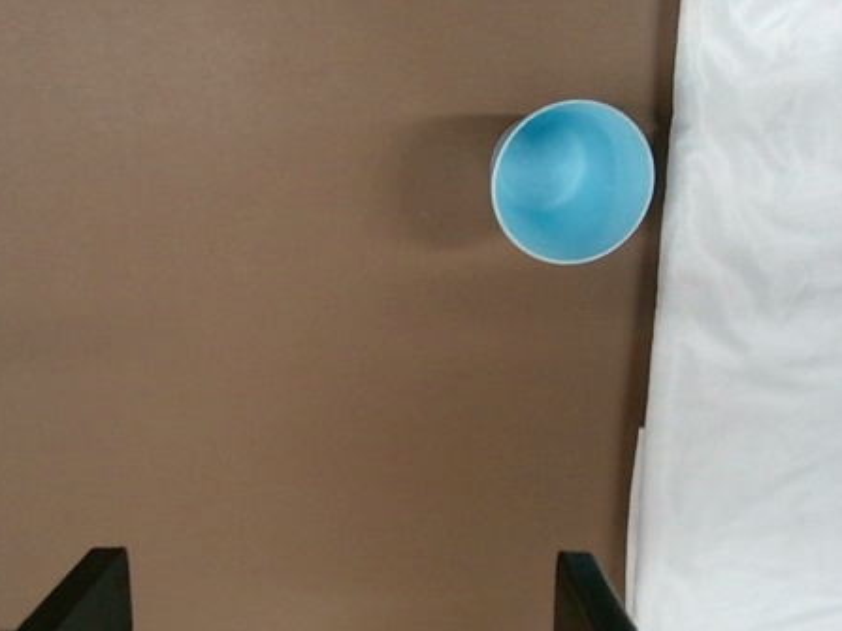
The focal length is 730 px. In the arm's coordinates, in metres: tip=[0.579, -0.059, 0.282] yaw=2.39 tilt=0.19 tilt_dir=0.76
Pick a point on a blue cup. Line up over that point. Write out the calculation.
Blue cup: pixel (573, 168)
Where the gripper would land: (376, 292)
Gap right in the image: about 0.114 m
Gap up in the image: about 0.073 m
Image right, in the arm's axes = (cos(yaw), sin(yaw)) = (cos(2.39), sin(2.39)) = (-0.731, 0.683)
Image up, in the arm's axes = (-sin(yaw), cos(yaw)) = (-0.683, -0.731)
Move = gap right * image right + gap up * image up = 0.114 * (-0.731, 0.683) + 0.073 * (-0.683, -0.731) = (-0.133, 0.024) m
Target = tip + move = (0.579, -0.059) + (-0.133, 0.024) = (0.446, -0.035) m
Distance to move = sqrt((-0.133)^2 + 0.024^2) = 0.135 m
Lined up before the move (within 0.02 m)? 0.135 >= 0.02, so no
